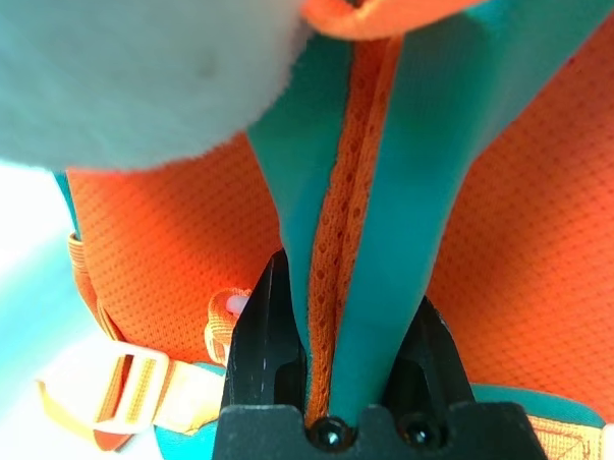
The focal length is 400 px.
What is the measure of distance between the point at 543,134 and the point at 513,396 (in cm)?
8.0

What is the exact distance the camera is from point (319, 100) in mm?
66

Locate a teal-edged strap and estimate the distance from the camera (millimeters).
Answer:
(372, 193), 71 millimeters

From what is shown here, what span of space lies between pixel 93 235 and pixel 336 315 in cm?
9.5

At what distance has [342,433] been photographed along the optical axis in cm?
6.4

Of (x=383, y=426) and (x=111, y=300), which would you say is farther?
(x=111, y=300)

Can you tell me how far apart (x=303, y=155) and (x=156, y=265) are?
82 millimetres

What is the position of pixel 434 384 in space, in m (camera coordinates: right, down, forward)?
(0.023, 0.029, 0.074)

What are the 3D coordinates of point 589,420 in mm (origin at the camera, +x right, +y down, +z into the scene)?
(84, 57, 120)

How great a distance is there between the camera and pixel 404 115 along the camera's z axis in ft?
0.212

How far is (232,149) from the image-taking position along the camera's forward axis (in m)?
0.108

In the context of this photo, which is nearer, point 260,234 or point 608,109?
point 608,109

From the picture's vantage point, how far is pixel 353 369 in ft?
0.283

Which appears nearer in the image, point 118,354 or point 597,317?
point 597,317

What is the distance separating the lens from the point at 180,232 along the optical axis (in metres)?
0.125

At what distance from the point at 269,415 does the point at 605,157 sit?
0.300 ft

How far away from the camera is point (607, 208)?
0.096 meters

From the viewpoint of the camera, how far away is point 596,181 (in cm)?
9.4
